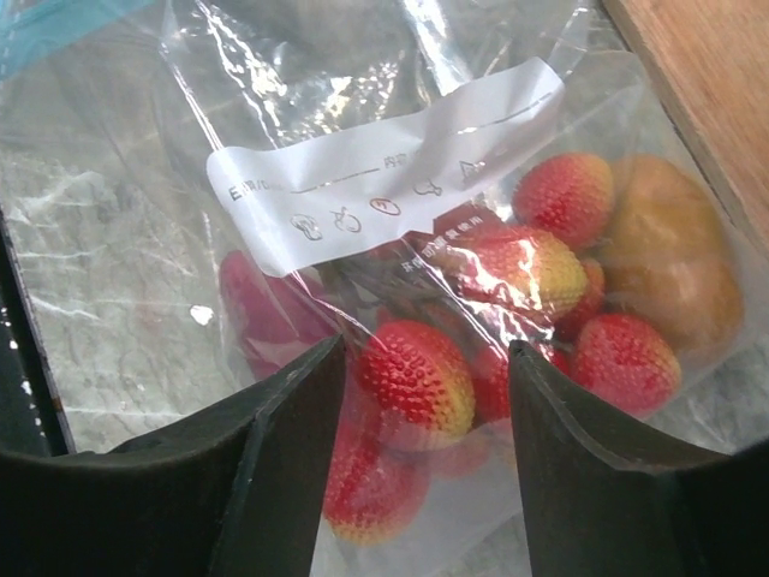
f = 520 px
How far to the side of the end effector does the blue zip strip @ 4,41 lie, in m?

left: 0.20 m

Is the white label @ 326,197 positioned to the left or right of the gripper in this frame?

left

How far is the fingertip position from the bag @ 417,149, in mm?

approx. 62 mm

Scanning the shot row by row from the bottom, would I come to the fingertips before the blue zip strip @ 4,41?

yes

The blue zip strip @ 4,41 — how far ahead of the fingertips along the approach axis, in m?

approx. 0.16 m

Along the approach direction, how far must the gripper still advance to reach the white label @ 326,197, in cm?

approx. 3 cm

